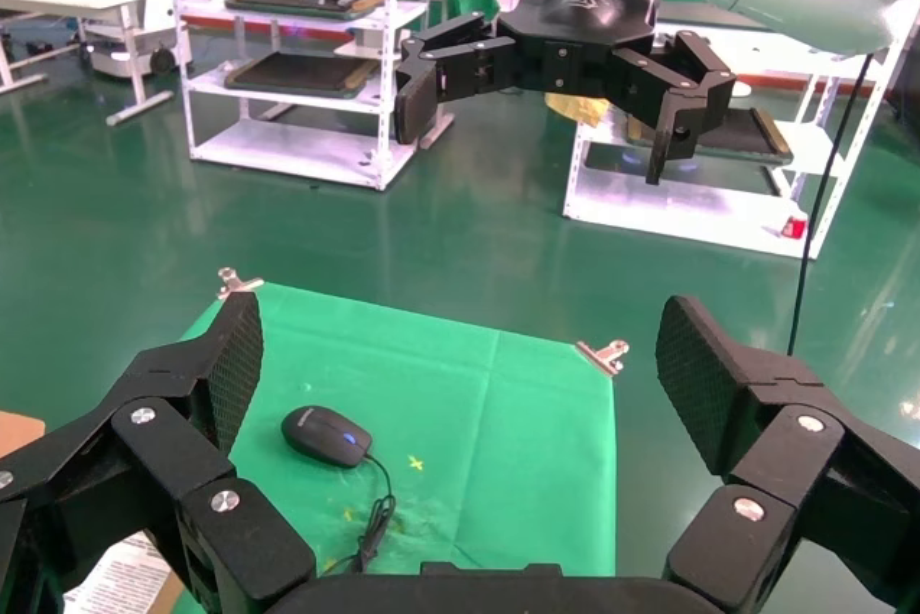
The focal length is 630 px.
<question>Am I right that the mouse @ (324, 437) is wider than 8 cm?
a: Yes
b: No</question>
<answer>b</answer>
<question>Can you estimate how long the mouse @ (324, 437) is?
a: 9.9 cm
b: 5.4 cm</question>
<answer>a</answer>
